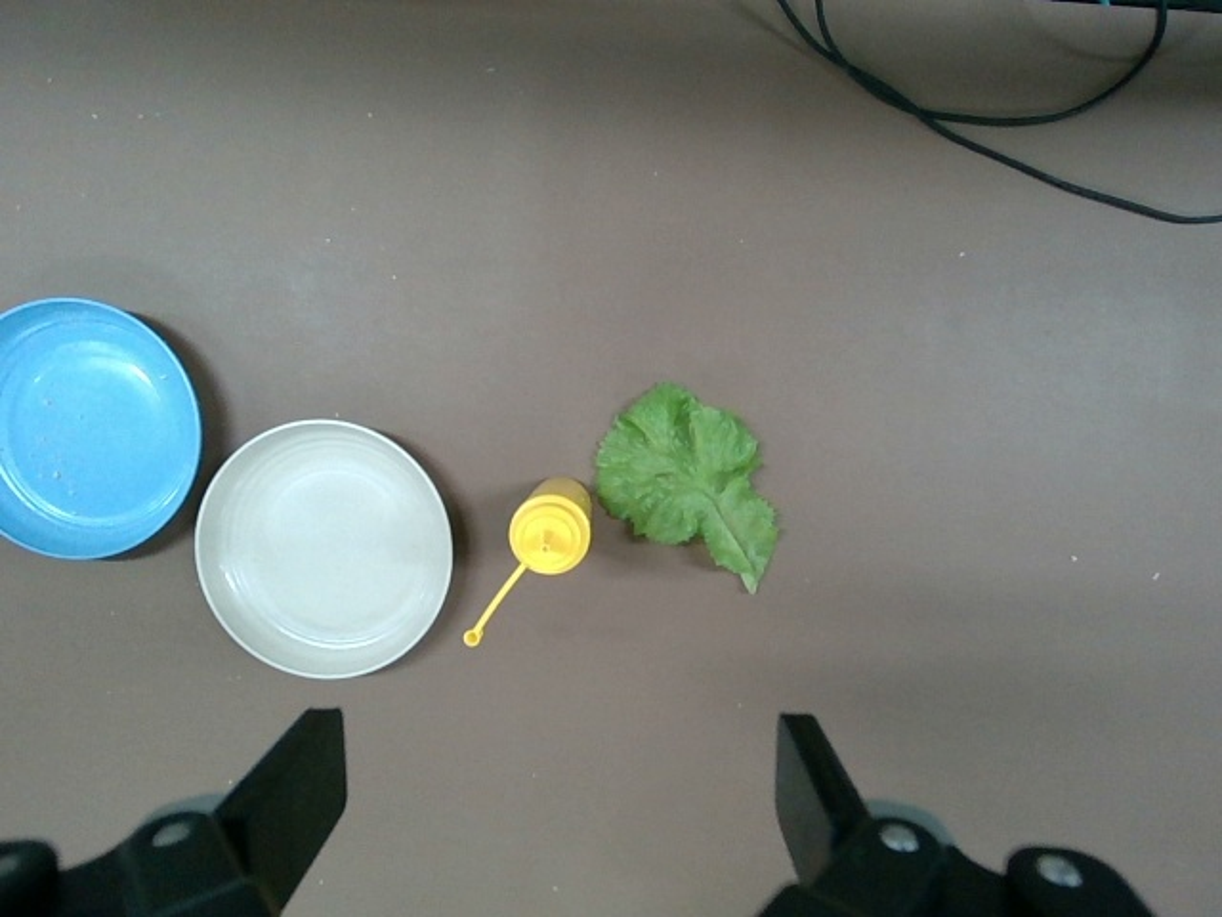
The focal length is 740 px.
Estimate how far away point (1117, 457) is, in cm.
56.4
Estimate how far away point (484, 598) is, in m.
0.58
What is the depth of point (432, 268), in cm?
56.6
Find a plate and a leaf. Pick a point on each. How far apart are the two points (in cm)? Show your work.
Plate: pixel (325, 545), depth ≈ 57.5 cm
Leaf: pixel (676, 463), depth ≈ 56.0 cm
Gap in the image plane ≈ 28.0 cm
Depth gap = 57.5 − 56.0 = 1.5 cm
Total distance = √(gap in the image plane² + depth gap²) = √(28.0² + 1.5²) = 28.0 cm
